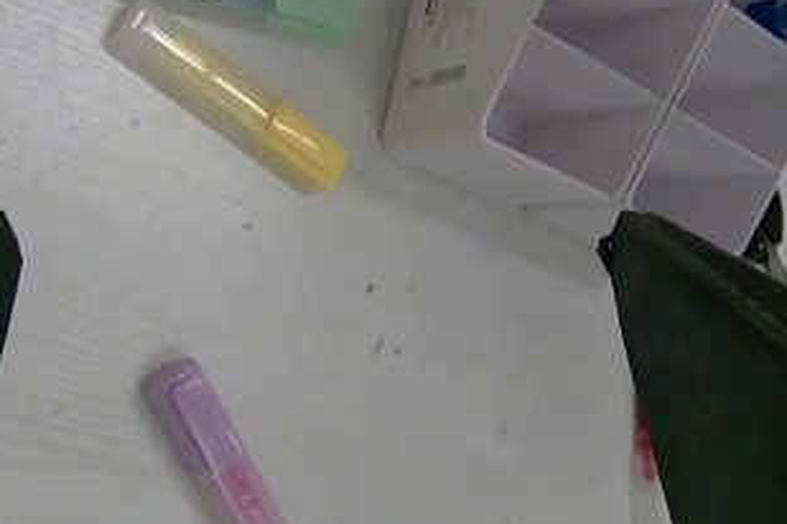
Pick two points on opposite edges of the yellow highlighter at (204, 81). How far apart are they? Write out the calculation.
Physical size ≈ 11.6 cm
Edge pixels: (117, 17), (336, 179)
Size in the image = √((336 - 117)² + (179 - 17)²) = 272 px
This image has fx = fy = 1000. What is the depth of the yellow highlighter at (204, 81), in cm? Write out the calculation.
Depth = focal length × physical size / size in the image = 1000 × 11.6 / 272 = 42.6 cm
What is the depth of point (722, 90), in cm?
54.1
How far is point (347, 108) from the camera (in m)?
0.467
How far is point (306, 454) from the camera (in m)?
0.432
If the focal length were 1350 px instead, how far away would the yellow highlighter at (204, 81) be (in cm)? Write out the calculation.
Depth = focal length × physical size / size in the image = 1350 × 11.6 / 272 = 57.6 cm
